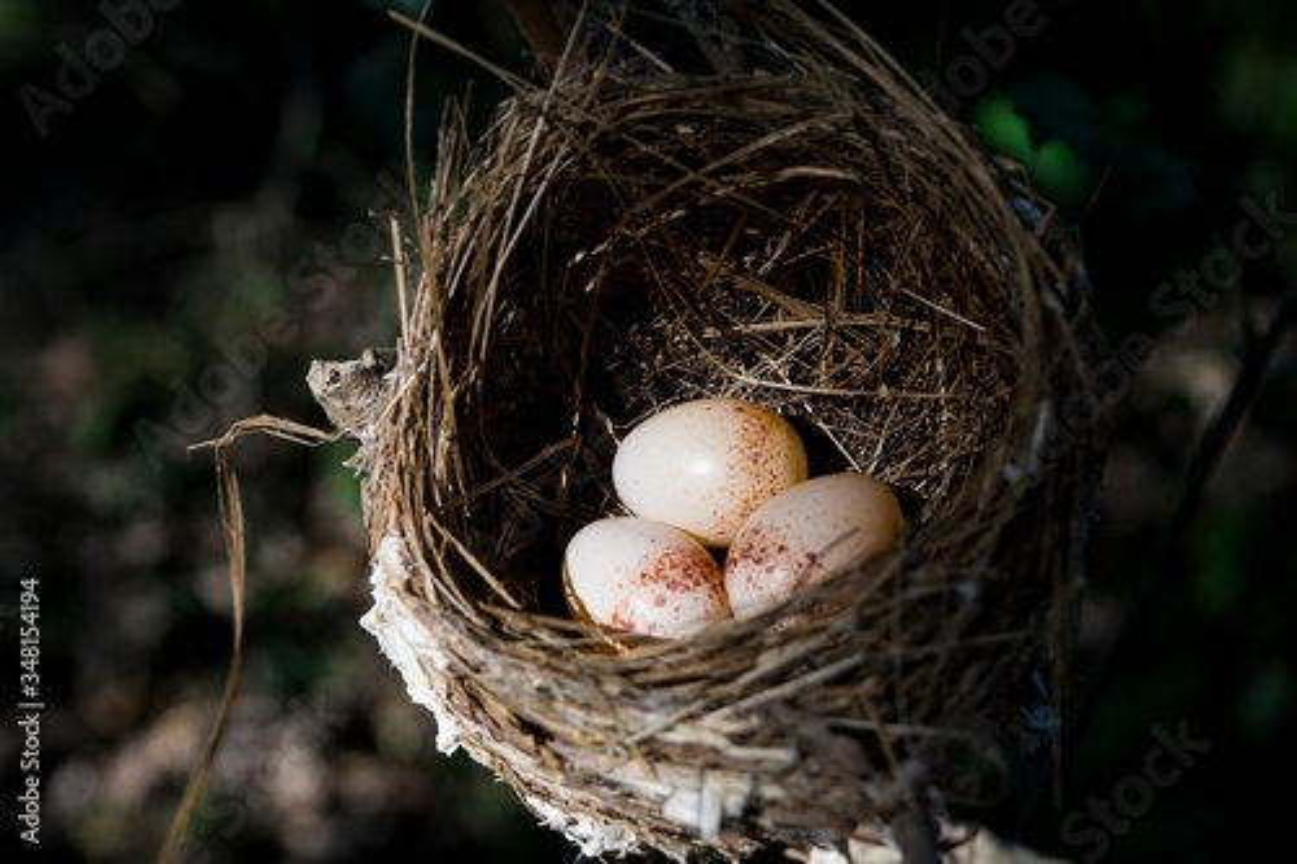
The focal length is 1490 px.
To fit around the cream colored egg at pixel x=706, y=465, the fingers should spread 0.5 inches.
